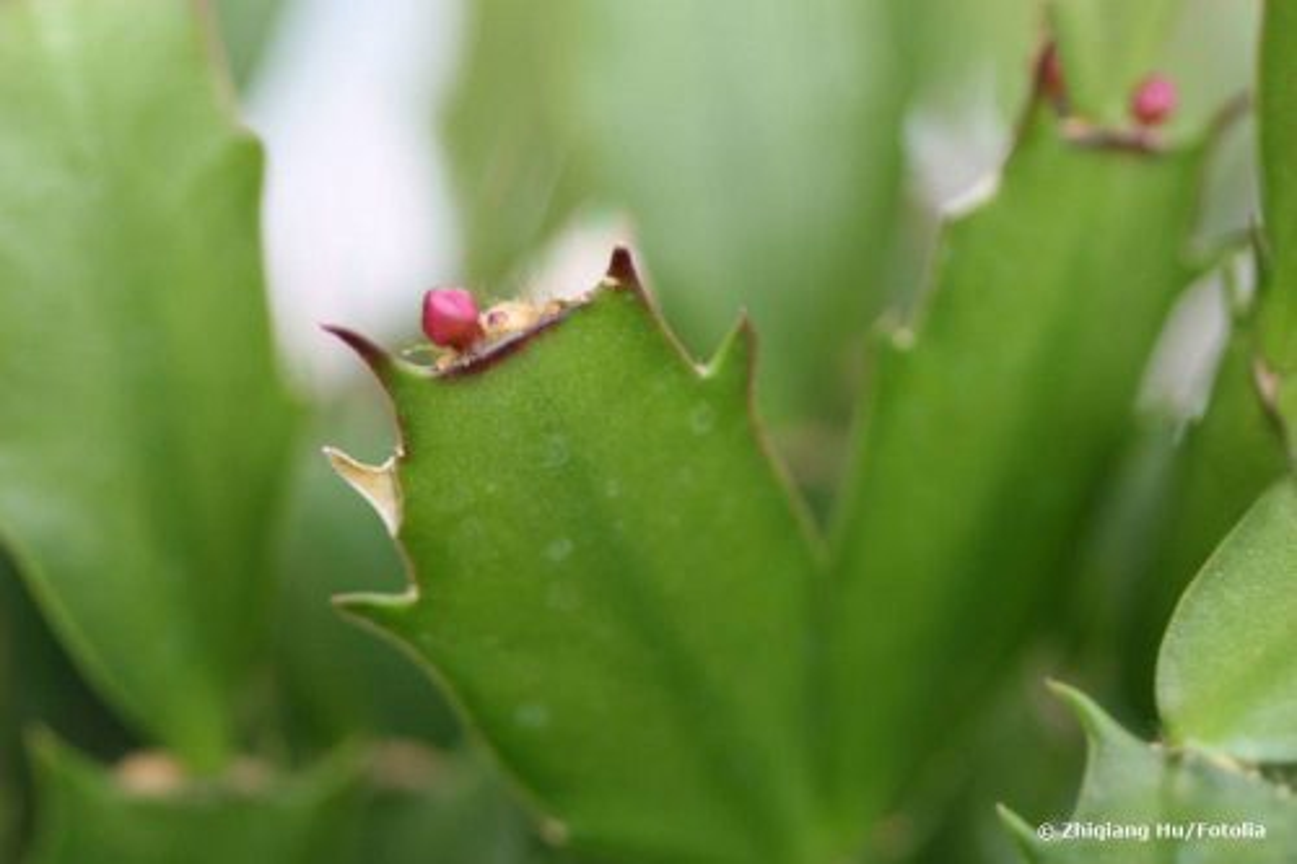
Camera-to-green cactus segment at <997, 437> range? Its depth is about 170 millimeters.
Given point <35, 468> and point <1272, 649>, return the one farther from the camera. Point <35, 468> is more distant.
How far into the scene is point <1163, 203>, counting from the camera? Looks like 169 millimeters.
How far does point <1101, 408> lie from the point of view of this shot? Somewhere near 173 millimeters.
What is the direct line distance between the green cactus segment at <997, 437> and point <1101, 408>? It comes to 8 millimeters.
